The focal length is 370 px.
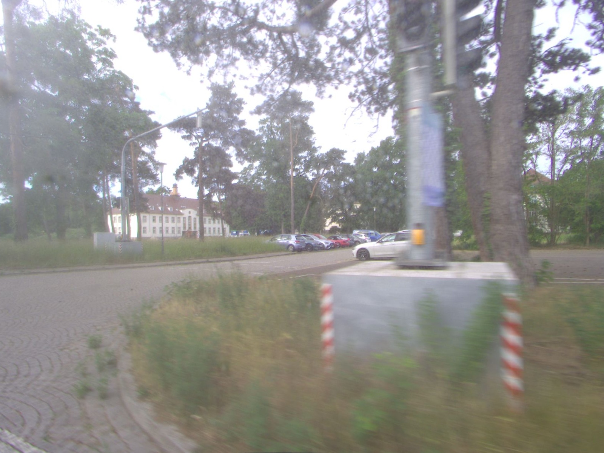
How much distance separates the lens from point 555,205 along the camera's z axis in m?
24.8

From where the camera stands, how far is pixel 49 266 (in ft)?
56.5

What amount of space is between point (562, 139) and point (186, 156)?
3114 centimetres

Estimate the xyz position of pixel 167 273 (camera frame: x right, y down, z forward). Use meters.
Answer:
(-5.21, 1.73, 14.01)

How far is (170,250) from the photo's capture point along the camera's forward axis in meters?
21.8

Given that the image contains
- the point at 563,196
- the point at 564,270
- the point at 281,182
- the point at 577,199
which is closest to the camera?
the point at 564,270

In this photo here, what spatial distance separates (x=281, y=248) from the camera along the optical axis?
29.8m

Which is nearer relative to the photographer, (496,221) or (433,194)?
(433,194)

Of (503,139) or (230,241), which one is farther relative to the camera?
(230,241)

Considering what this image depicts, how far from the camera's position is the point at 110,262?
18.6m

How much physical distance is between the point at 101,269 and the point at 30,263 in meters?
3.77

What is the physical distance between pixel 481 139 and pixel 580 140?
24.4 m

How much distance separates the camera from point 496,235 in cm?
657

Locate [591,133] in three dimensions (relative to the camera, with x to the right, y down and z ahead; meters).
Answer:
(16.36, -5.06, 22.18)

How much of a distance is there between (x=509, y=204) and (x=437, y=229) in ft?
12.8

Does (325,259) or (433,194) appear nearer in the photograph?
(433,194)

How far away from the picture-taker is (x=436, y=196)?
342 cm

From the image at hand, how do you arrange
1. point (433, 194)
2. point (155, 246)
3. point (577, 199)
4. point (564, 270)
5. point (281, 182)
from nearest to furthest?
point (433, 194), point (564, 270), point (155, 246), point (577, 199), point (281, 182)

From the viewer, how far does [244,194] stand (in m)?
32.0

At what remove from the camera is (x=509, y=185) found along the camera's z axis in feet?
21.7

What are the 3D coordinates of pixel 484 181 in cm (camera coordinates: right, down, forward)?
(321, -76, 679)

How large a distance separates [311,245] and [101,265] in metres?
18.5

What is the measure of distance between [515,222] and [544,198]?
19.7m
